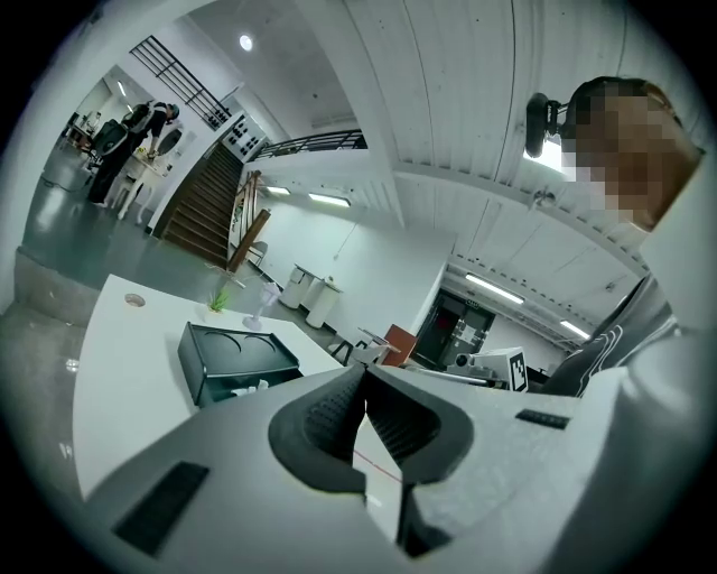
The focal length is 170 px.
If you measured straight from the surface at 338,202 to the surface at 364,258 with a ruler, what would you get in feet?
4.0 feet.
Is the box at 230,360 set back farther from the camera than the surface at 206,287? (yes/no)
No.
What's the length of the vector from the surface at 490,357 to the surface at 236,215 in feet?
14.2 feet.
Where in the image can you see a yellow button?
I can't see the yellow button here.
